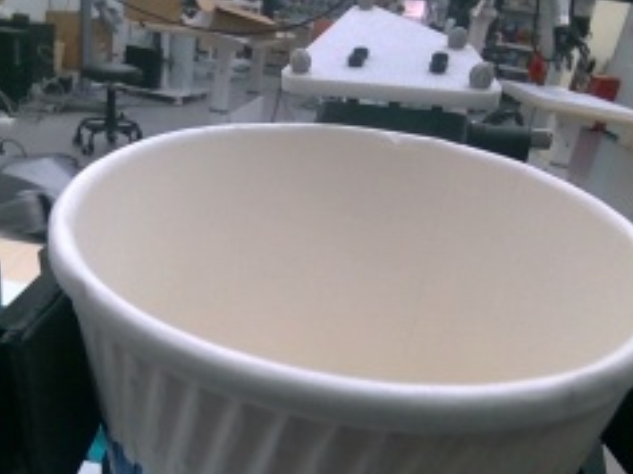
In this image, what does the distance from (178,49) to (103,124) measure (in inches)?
45.76

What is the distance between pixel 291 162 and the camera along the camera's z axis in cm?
10.2

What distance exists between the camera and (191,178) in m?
0.096

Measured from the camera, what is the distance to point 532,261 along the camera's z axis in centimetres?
9.1

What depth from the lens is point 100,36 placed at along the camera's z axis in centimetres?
371.9

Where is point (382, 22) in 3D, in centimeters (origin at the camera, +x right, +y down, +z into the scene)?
(2.0, -6.6, 18.4)

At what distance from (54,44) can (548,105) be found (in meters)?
3.342

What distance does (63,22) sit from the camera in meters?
4.097

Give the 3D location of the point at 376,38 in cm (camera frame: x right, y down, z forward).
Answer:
(1.7, -5.8, 17.2)

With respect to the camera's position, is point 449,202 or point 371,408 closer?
point 371,408

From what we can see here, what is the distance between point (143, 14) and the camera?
242.7cm

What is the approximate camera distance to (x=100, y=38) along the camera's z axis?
146.28 inches

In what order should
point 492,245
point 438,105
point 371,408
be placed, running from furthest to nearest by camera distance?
point 438,105
point 492,245
point 371,408

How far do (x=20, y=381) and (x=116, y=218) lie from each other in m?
0.028

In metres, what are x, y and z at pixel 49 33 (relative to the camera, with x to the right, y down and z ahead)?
(-1.855, -1.416, 3.970)

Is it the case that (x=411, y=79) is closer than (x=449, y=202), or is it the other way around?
(x=449, y=202)

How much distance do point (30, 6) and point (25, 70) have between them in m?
0.583

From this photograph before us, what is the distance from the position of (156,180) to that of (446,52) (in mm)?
101

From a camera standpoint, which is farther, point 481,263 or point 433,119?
point 433,119

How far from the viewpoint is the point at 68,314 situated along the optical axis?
7.4cm

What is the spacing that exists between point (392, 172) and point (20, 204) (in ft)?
6.273

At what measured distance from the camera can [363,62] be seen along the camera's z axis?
0.512 feet

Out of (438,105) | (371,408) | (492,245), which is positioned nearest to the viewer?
(371,408)
